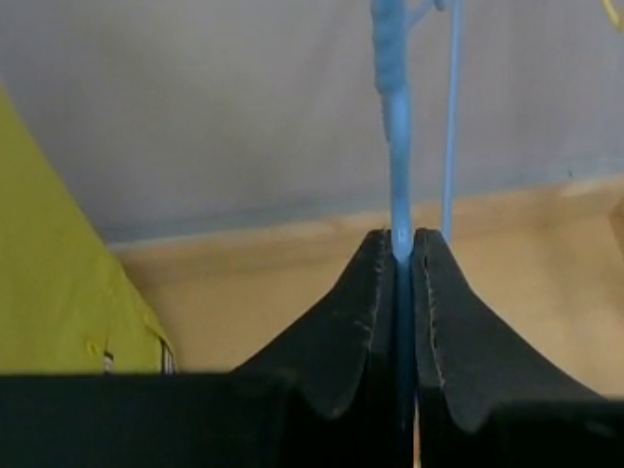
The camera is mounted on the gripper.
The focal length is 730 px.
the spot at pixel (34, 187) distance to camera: 49 centimetres.
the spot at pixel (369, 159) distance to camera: 71 centimetres.
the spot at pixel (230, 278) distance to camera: 71 centimetres.
